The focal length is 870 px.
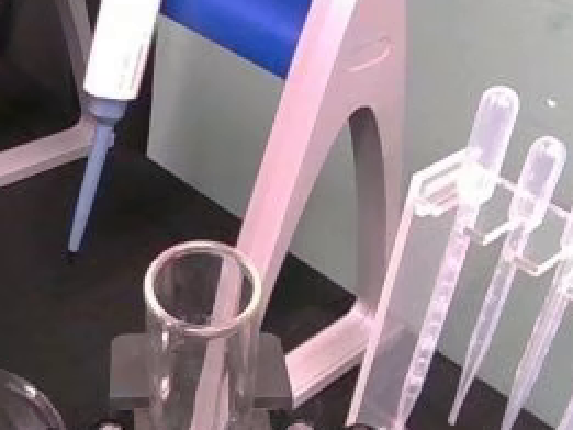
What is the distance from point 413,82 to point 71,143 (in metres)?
0.357

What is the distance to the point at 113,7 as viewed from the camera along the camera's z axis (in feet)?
1.371

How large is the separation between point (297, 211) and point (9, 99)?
42.2 cm

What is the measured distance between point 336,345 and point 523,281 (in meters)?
0.366

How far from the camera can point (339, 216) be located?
101.0 cm

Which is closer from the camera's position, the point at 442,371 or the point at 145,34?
the point at 145,34

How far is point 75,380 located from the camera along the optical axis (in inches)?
19.92

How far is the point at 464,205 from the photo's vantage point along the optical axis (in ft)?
1.250

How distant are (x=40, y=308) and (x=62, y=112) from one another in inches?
9.67

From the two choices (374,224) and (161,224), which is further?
(161,224)

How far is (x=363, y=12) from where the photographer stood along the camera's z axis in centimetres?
37.0

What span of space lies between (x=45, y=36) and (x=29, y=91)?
0.253 meters

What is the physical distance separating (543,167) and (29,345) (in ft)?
1.038

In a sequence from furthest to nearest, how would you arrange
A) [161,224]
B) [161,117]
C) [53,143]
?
[161,117], [53,143], [161,224]

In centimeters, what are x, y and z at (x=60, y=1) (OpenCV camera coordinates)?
(-16.3, -15.5, 60.3)

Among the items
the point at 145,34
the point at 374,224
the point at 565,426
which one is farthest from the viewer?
the point at 374,224

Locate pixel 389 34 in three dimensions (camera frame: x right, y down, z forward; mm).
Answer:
(46, -82, 395)

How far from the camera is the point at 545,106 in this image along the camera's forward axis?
0.797 metres

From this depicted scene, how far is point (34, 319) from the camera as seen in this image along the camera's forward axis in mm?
539

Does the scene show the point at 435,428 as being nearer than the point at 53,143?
Yes

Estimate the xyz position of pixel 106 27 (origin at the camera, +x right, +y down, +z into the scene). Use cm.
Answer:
(-9.0, -9.4, 42.4)

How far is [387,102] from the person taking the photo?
0.423 meters

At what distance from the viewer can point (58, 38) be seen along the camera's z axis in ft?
3.263
